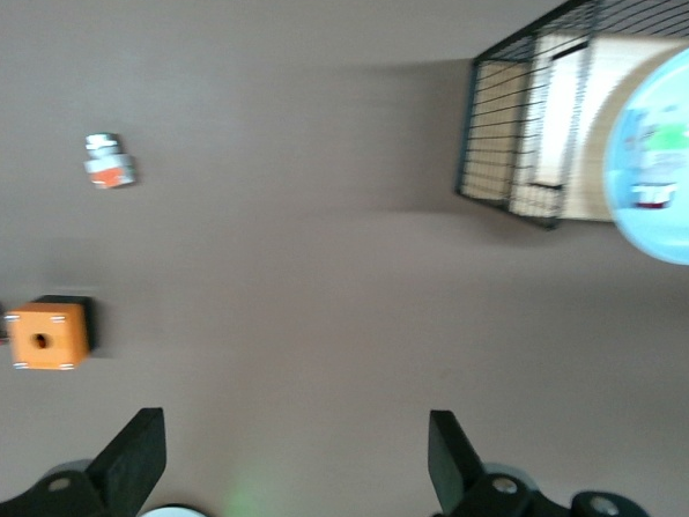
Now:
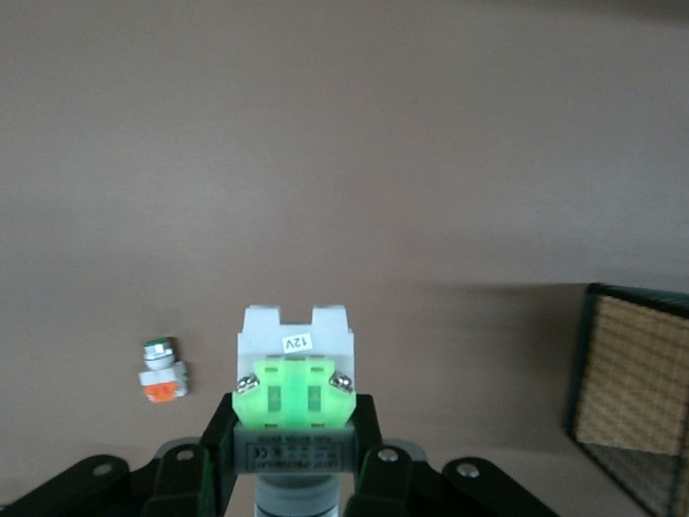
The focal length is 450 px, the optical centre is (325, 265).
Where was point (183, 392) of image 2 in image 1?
[129, 180]
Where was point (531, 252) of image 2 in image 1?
[423, 31]
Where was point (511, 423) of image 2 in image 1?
[412, 190]
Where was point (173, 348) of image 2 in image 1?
[117, 142]
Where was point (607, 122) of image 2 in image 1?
out of view
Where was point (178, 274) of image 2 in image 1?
[113, 72]
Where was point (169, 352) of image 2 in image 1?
[112, 143]
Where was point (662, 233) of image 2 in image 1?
[534, 6]
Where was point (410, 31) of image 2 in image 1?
out of view
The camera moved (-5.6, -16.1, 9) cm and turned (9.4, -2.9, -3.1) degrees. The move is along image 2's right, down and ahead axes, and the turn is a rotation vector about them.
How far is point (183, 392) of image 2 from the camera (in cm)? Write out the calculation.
In image 1: (129, 180)
Lens distortion: small
Corrected for the turn = (129, 180) rotated by (-9.4, 2.9, 3.1) degrees = (162, 246)
Parallax in y = 246 - 392 = -146 px
Pixels from centre = 246 - 265 = -19 px
Depth = (focal length * move down - pixels from centre * move ahead) / parallax = (450 * (-16.1) - (-19) * 9) / (-146) = (-7245 - (-171)) / (-146) = -7074 / (-146) = 48.5 cm
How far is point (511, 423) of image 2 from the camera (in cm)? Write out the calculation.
In image 1: (412, 190)
Lens distortion: small
Corrected for the turn = (412, 190) rotated by (-9.4, 2.9, 3.1) degrees = (437, 269)
Parallax in y = 269 - 423 = -154 px
Pixels from centre = 269 - 265 = 4 px
Depth = (focal length * move down - pixels from centre * move ahead) / parallax = (450 * (-16.1) - 4 * 9) / (-154) = (-7245 - 36) / (-154) = -7281 / (-154) = 47.3 cm
